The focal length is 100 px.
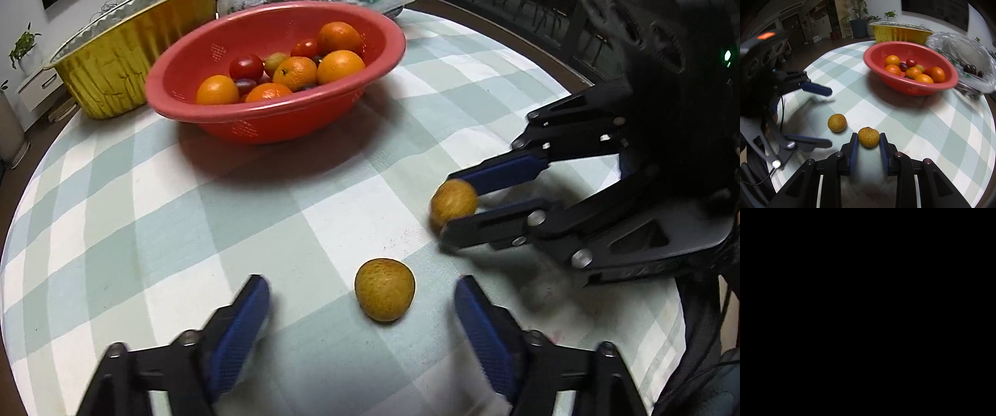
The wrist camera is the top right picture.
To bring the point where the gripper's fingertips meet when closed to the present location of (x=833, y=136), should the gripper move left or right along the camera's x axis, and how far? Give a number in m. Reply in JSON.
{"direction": "left", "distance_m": 0.053}

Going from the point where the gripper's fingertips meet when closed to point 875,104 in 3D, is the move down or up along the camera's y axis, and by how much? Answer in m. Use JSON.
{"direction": "up", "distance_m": 0.049}

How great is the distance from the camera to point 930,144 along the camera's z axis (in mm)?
115

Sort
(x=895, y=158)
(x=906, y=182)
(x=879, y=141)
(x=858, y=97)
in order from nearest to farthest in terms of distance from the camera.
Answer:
1. (x=906, y=182)
2. (x=895, y=158)
3. (x=879, y=141)
4. (x=858, y=97)

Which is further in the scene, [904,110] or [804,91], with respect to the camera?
[804,91]

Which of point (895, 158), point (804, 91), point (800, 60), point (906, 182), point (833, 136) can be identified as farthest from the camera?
point (800, 60)

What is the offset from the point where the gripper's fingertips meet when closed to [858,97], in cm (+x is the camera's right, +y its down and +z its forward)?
(-2.0, -6.3, 5.0)

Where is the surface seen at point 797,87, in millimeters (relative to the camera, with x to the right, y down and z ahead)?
(-110, -37, 122)

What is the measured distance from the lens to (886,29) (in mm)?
210

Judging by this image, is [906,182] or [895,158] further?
[895,158]

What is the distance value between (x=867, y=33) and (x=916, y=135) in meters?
2.568

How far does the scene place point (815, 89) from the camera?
143 mm

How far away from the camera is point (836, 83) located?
20.9cm

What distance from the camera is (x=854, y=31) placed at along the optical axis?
1.808 m

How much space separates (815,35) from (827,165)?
4544mm

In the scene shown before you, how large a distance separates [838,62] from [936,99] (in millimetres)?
288

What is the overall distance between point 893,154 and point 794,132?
181 mm

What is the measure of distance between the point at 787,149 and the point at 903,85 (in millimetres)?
164

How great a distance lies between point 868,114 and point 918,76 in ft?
0.355

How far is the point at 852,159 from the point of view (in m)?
0.077

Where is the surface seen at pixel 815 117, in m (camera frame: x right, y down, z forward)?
(-0.096, 0.011, 0.163)

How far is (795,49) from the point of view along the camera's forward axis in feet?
10.237

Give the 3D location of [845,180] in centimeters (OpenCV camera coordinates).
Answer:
(-2.9, 9.0, 10.1)

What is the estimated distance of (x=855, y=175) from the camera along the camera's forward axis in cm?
10.5

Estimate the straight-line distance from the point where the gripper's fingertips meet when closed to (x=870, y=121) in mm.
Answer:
28

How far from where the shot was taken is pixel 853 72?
0.227m

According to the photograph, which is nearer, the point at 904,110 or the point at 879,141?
the point at 879,141
